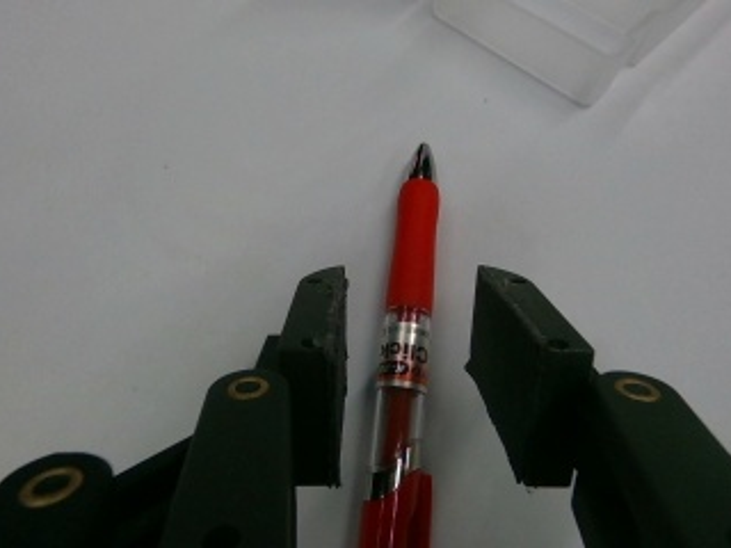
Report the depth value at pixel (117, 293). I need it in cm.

13.9

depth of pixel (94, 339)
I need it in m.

0.133

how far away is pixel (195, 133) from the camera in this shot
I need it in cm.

16.5

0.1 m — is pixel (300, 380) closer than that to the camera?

Yes.

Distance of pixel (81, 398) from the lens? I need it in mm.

126

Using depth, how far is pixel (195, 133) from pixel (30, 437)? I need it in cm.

10.1

